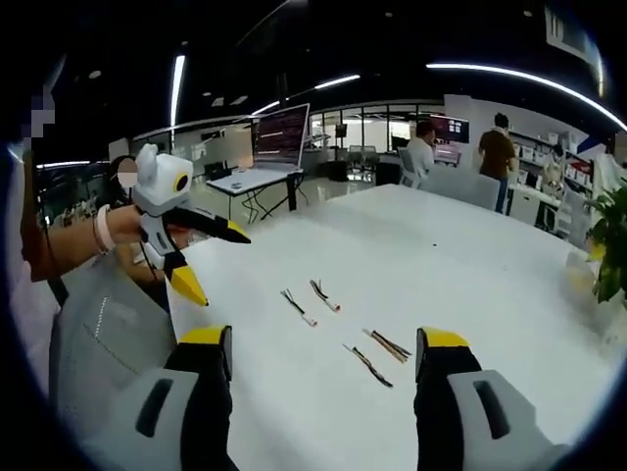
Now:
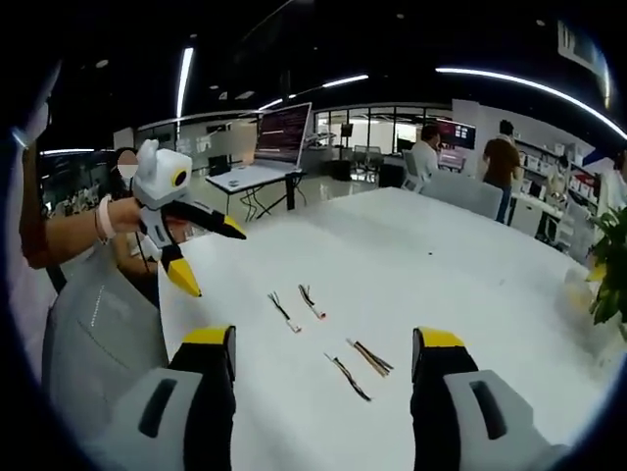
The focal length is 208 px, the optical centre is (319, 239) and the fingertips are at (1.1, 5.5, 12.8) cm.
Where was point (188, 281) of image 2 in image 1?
[193, 289]
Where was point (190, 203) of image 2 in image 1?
[192, 209]
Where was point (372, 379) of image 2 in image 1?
[392, 366]
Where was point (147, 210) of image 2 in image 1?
[148, 217]
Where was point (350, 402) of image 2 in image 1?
[369, 391]
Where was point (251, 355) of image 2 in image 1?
[261, 353]
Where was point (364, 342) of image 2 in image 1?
[380, 331]
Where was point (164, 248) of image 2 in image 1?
[166, 255]
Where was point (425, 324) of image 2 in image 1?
[430, 322]
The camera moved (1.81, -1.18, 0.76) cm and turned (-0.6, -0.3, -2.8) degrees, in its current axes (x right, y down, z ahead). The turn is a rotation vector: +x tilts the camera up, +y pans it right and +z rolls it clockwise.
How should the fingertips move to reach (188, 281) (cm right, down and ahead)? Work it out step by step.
Match in image 1: (193, 289)
Lens distortion: too large to triangulate
Depth by eye ≈ 19.6 cm
Right of the camera ≈ -14.7 cm
Down from the camera ≈ 4.6 cm
From the fingertips = (right, down, depth) − fingertips = (-14.7, 4.6, 19.6) − (1.1, 5.5, 12.8) = (-15.8, -0.9, 6.8) cm
Between the fingers? no
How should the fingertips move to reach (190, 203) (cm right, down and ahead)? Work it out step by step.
Match in image 1: (192, 209)
Lens distortion: too large to triangulate
Depth by eye ≈ 25.8 cm
Right of the camera ≈ -18.8 cm
Down from the camera ≈ -5.3 cm
From the fingertips = (right, down, depth) − fingertips = (-18.8, -5.3, 25.8) − (1.1, 5.5, 12.8) = (-19.9, -10.8, 13.0) cm
Between the fingers? no
